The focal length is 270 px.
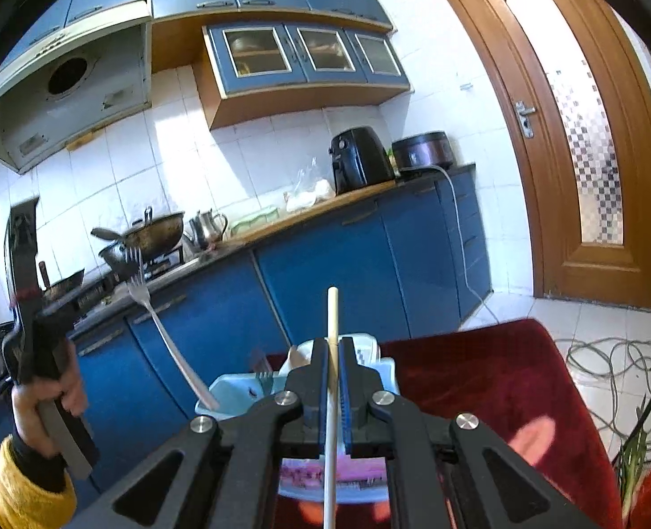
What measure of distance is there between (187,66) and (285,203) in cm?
92.2

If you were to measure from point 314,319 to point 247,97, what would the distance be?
2.869 ft

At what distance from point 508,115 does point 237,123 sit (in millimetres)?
1322

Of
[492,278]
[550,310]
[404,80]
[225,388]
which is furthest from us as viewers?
[492,278]

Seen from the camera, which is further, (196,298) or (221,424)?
(196,298)

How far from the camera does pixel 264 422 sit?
2.65 inches

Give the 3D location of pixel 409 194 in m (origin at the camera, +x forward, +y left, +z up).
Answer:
(1.019, -0.329, 0.279)

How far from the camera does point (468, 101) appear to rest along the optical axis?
1.109 meters

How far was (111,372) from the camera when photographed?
19.78 inches

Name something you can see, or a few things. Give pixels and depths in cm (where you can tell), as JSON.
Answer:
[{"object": "chopstick", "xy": [332, 323]}, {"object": "fork", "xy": [160, 323]}, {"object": "blue caddy", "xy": [232, 392], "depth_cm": 26.7}]

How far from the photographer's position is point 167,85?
93.5 cm

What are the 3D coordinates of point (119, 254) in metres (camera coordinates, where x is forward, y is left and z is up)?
(0.637, 0.607, 0.035)

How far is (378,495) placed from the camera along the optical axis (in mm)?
193

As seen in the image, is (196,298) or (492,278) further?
(492,278)

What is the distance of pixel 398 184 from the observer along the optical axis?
0.977 meters

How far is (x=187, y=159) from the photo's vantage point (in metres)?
1.041

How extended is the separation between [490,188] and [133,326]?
163.9cm

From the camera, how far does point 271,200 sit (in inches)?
49.64
